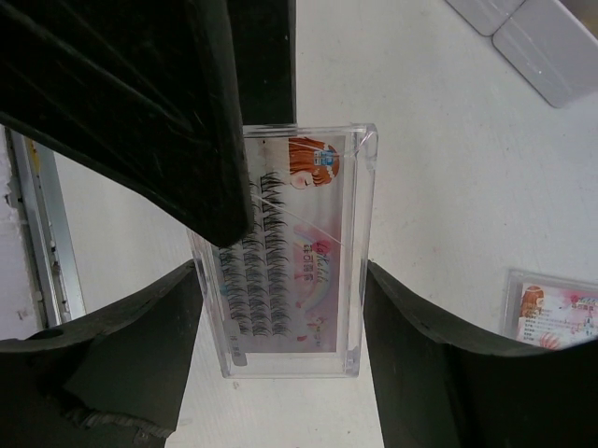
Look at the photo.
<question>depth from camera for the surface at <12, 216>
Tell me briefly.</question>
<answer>Along the camera's viewing axis, the surface at <12, 216> is 303 mm out.</answer>
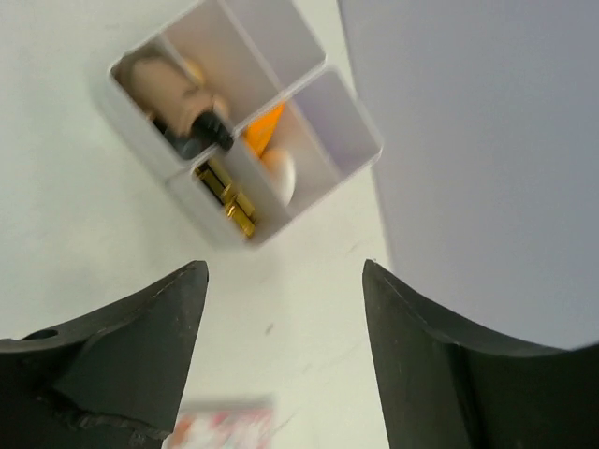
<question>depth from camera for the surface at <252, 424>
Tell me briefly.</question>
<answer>Along the camera's viewing axis, the surface at <252, 424> is 377 mm out.</answer>
